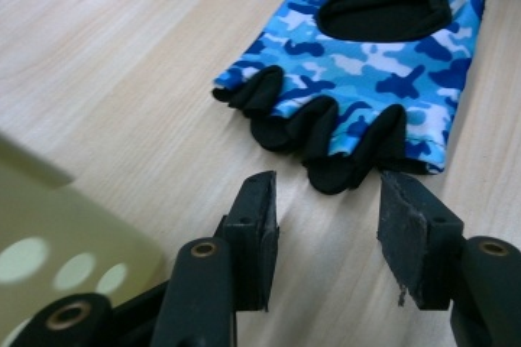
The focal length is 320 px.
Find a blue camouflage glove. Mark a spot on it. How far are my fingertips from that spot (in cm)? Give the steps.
Where the fingertips would meet: pixel (330, 194), depth ≈ 11.4 cm
Blue camouflage glove: pixel (345, 83), depth ≈ 11.9 cm
Ahead = object depth - fingertip depth = 11.9 - 11.4 = 0.5 cm
Right of the fingertips ≈ 0.6 cm
Down from the fingertips ≈ -4.2 cm
Total distance = √(ahead² + right² + down²) = √(0.5² + 0.6² + (-4.2)²) = 4.3 cm
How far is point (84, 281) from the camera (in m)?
0.078
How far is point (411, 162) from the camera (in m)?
0.108
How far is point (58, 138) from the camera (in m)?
0.142
